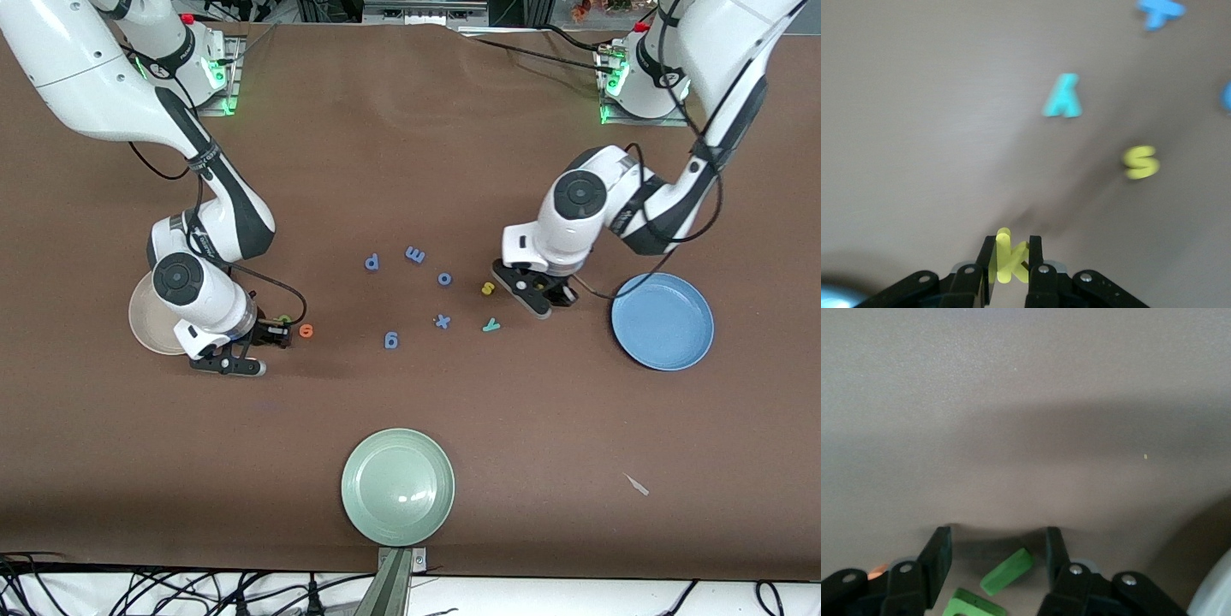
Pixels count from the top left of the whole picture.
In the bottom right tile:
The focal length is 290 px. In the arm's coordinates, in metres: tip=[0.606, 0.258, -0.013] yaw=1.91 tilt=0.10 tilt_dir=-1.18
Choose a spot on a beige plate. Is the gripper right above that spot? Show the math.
Beige plate: pixel (1229, 586)
Where the gripper would land: (998, 543)
Error right in the picture ≈ 0.102 m
Error up in the picture ≈ 0.001 m
Picture right, in the arm's axes = (cos(yaw), sin(yaw)) = (cos(1.91), sin(1.91)) = (-0.333, 0.943)
Picture up, in the arm's axes = (-sin(yaw), cos(yaw)) = (-0.943, -0.333)
Move = error right × picture right + error up × picture up = 0.102 × (-0.333, 0.943) + 0.001 × (-0.943, -0.333) = (-0.035, 0.096) m
Goal = tip + move = (0.606, 0.258) + (-0.035, 0.096) = (0.571, 0.354) m
Distance to move = √((-0.035)² + 0.096²) = 0.102 m
Lined up (within 0.02 m)? 0.102 ≥ 0.02, so no
